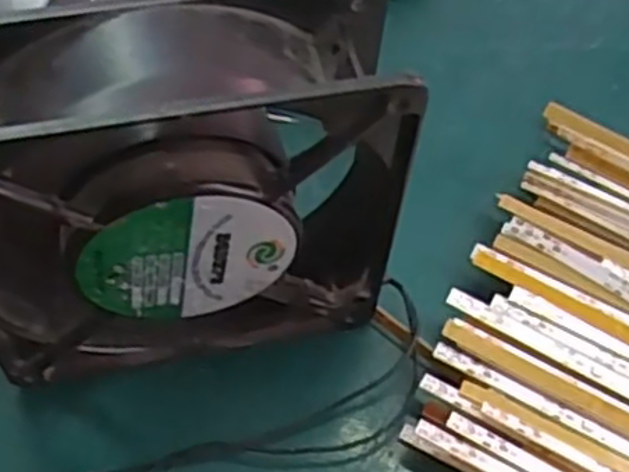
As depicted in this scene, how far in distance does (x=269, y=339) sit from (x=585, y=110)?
6.56 inches

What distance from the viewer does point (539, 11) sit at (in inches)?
15.11

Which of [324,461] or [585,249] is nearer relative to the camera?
[324,461]

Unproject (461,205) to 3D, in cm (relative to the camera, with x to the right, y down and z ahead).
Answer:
(5.6, -1.2, 32.5)

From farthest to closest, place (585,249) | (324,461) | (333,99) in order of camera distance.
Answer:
(585,249) > (324,461) > (333,99)

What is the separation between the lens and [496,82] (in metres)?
0.357

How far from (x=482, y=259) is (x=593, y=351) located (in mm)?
47

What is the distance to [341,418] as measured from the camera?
27.3cm

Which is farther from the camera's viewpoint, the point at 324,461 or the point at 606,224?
the point at 606,224

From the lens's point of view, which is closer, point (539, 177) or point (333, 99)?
point (333, 99)

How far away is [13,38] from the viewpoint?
7.84 inches

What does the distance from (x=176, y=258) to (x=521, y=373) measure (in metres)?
0.119

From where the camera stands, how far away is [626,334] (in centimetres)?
28.1

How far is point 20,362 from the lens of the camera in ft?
0.861

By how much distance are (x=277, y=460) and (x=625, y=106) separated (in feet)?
0.677

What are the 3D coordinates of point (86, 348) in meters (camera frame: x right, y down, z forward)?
(-0.071, 0.035, 0.265)

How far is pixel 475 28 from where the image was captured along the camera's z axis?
1.227 feet

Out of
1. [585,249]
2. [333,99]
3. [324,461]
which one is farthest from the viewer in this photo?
[585,249]

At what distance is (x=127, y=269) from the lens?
0.228 m

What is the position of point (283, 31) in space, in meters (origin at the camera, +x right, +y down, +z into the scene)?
(-0.008, -0.051, 0.214)

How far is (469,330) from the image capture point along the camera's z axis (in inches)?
11.00

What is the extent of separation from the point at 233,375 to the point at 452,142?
0.129 meters

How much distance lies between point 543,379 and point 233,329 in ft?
0.334
